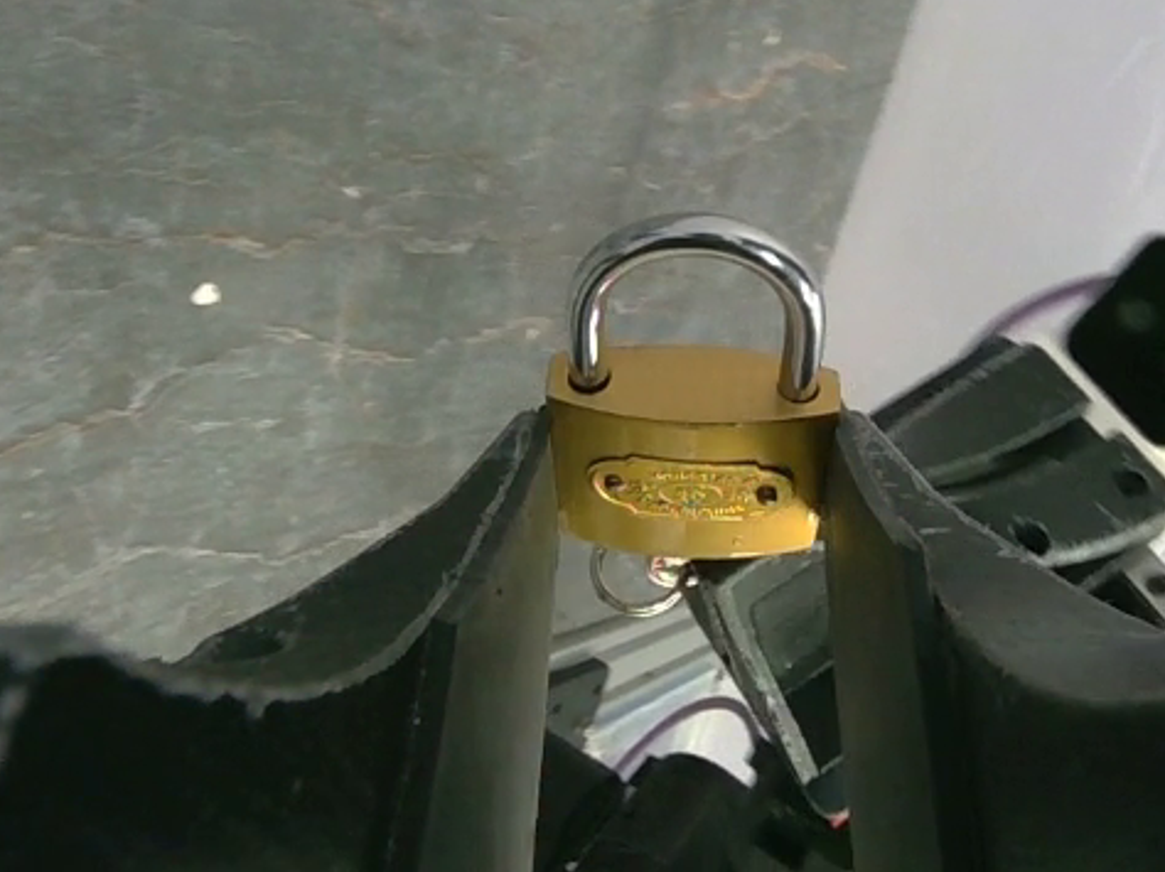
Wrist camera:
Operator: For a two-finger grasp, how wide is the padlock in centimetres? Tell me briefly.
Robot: About 3.7 cm, judging by the image.
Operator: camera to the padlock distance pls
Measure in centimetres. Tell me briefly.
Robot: Estimated at 12.7 cm.
